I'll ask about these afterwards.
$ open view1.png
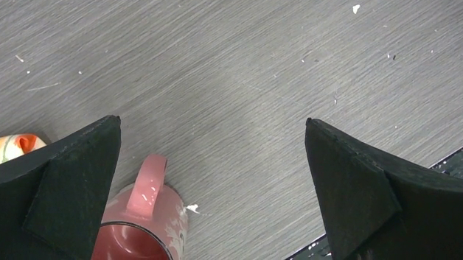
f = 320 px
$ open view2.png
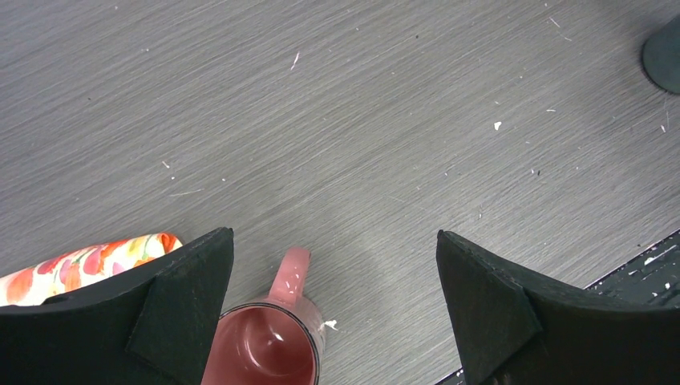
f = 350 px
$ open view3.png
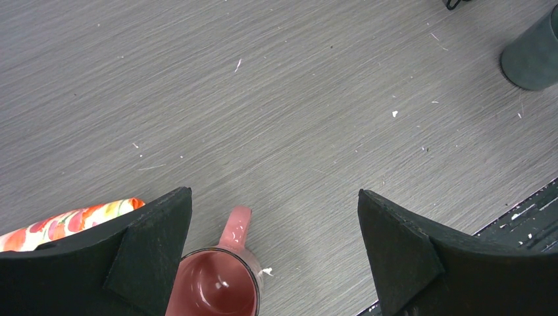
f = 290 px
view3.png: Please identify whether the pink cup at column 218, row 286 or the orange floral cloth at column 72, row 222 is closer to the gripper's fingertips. pink cup
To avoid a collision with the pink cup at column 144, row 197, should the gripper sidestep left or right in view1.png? right
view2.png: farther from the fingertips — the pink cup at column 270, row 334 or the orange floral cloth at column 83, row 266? orange floral cloth
